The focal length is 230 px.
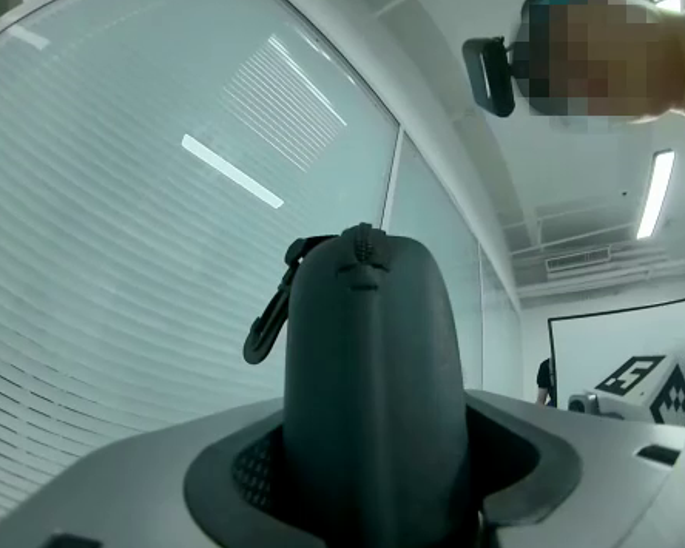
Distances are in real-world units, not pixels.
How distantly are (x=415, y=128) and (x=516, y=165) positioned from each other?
1531 mm

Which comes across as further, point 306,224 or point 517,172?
point 517,172

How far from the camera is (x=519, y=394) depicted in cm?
210.5

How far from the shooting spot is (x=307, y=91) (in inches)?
23.91

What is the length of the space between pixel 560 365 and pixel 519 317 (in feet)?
6.91

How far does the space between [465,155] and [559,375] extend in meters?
1.99

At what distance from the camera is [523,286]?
2.75 meters

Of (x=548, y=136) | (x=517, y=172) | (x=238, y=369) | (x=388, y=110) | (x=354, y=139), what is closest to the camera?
(x=238, y=369)

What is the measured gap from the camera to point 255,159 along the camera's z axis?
475mm

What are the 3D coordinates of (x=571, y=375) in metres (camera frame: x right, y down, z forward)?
(1.234, 0.570, 0.830)

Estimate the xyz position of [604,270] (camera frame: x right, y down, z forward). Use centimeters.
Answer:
(326.7, -7.3, 182.3)

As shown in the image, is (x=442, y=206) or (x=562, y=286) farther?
(x=562, y=286)

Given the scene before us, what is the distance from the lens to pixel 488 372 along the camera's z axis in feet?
4.16

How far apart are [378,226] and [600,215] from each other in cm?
324.2

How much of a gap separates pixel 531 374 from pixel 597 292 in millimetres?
1544

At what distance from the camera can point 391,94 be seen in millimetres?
984

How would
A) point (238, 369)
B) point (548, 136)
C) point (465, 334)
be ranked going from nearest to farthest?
point (238, 369) < point (465, 334) < point (548, 136)

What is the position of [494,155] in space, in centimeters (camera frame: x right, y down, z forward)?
(143.7, -120.0, 182.9)

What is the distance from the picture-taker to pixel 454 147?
63.87 inches

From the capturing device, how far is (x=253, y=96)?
48.4cm

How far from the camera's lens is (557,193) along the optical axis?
183.8 cm

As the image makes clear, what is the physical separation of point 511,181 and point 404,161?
1914mm

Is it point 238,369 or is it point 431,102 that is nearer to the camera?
point 238,369
